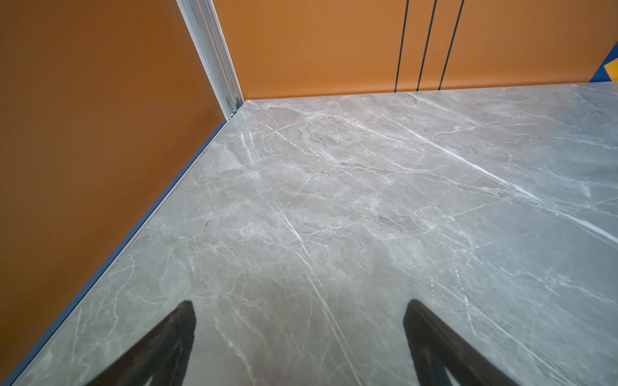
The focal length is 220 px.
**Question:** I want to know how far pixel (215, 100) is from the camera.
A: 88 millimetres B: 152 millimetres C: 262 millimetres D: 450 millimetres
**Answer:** D

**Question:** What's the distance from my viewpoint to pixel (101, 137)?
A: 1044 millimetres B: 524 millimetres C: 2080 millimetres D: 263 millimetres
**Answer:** D

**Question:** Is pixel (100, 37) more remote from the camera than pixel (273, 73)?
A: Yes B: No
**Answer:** B

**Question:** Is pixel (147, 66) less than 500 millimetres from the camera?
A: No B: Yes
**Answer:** B

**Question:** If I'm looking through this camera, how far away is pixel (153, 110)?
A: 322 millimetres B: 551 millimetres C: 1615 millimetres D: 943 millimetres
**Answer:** A

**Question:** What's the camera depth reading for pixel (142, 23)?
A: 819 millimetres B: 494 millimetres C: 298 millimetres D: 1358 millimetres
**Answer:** C

